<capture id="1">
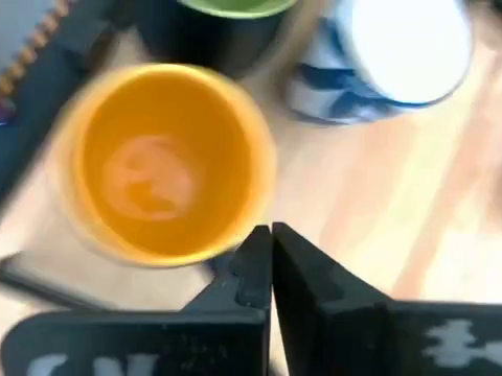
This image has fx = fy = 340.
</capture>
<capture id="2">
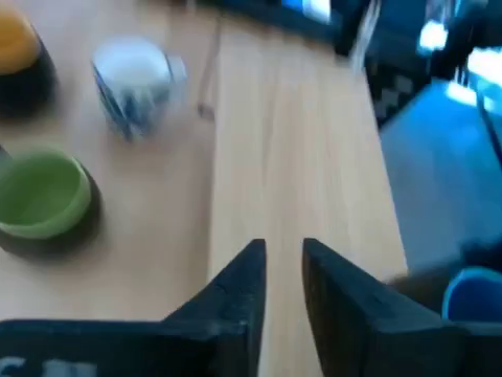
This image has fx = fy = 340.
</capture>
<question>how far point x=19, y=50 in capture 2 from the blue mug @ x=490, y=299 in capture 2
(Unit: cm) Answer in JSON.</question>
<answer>{"result_cm": 48.0}</answer>
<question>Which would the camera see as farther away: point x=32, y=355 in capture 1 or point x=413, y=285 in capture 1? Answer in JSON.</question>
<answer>{"result": "point x=413, y=285 in capture 1"}</answer>
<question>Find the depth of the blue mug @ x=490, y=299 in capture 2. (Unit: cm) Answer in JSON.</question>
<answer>{"result_cm": 22.3}</answer>
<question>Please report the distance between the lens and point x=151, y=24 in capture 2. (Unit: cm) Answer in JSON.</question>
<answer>{"result_cm": 58.6}</answer>
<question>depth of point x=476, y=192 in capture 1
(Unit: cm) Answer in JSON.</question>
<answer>{"result_cm": 52.7}</answer>
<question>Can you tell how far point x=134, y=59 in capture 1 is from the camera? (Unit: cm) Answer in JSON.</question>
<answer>{"result_cm": 37.1}</answer>
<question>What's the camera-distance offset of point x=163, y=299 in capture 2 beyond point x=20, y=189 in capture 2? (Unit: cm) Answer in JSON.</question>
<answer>{"result_cm": 6.3}</answer>
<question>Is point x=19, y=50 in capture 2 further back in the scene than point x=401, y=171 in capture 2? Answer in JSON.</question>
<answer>{"result": false}</answer>
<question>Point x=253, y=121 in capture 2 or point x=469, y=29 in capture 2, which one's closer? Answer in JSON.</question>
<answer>{"result": "point x=253, y=121 in capture 2"}</answer>
